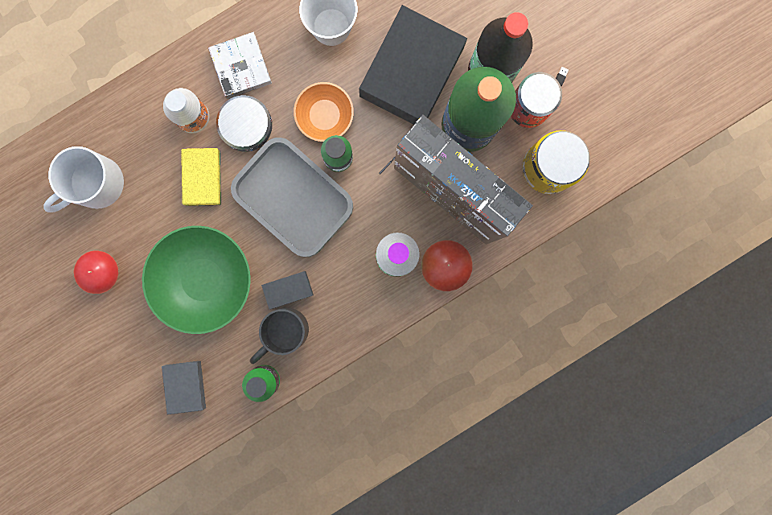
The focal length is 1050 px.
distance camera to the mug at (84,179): 1.7m.
